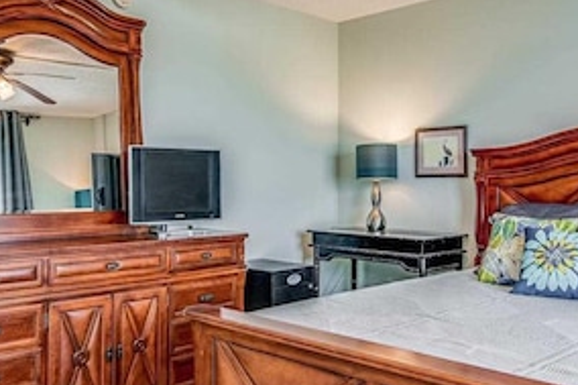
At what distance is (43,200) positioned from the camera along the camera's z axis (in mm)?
3250

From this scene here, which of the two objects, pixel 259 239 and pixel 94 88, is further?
pixel 259 239

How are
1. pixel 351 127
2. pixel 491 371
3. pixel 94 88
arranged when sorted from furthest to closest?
pixel 351 127 > pixel 94 88 > pixel 491 371

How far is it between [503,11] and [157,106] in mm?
2252

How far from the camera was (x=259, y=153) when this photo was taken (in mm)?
4399

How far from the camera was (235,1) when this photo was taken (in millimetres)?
4243

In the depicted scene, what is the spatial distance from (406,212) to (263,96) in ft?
4.33

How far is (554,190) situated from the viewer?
3.66m

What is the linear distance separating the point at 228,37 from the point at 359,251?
1659 millimetres

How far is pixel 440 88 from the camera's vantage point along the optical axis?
4.40 metres

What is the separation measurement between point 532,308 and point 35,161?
2442 millimetres

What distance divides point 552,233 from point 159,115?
2.26 meters

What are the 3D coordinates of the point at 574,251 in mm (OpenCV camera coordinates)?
(1209, 252, 2727)

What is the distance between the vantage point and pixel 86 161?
342cm

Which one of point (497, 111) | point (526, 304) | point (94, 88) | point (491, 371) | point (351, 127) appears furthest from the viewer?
point (351, 127)

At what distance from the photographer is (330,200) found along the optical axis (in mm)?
4962

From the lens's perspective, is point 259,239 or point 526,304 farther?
point 259,239

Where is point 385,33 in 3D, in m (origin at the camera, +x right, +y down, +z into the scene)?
(0.71, -1.17, 4.72)

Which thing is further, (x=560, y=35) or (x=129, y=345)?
(x=560, y=35)

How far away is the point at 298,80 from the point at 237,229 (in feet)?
4.04

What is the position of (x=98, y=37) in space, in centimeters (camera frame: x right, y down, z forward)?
(-104, -84, 344)

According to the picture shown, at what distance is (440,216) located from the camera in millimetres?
4418

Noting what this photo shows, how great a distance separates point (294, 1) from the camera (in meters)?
4.44
